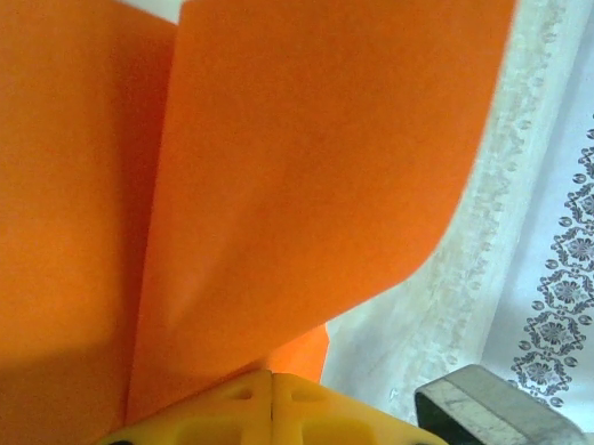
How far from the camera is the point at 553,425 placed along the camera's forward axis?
4.63 inches

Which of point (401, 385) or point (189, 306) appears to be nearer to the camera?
point (189, 306)

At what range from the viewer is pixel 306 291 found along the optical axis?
0.245 ft

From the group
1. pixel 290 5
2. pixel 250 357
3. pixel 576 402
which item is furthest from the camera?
pixel 576 402

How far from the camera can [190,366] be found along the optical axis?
0.071 metres

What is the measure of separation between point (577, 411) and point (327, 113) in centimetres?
71.3

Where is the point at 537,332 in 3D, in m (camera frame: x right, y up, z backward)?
(0.331, -0.152, -0.635)

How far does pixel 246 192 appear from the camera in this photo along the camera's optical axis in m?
0.064

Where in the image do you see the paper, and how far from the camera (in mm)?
[310,148], 63 mm

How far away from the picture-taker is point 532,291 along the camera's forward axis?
0.639 m

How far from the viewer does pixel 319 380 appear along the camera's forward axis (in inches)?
4.89

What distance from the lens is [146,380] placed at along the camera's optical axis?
0.067 m

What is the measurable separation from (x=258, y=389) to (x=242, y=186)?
0.040 m

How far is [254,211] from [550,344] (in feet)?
2.244

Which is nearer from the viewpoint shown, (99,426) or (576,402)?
(99,426)

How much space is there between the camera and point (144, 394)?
0.068 meters

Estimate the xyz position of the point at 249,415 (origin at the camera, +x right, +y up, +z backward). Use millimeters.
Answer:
(-8, -31, -71)
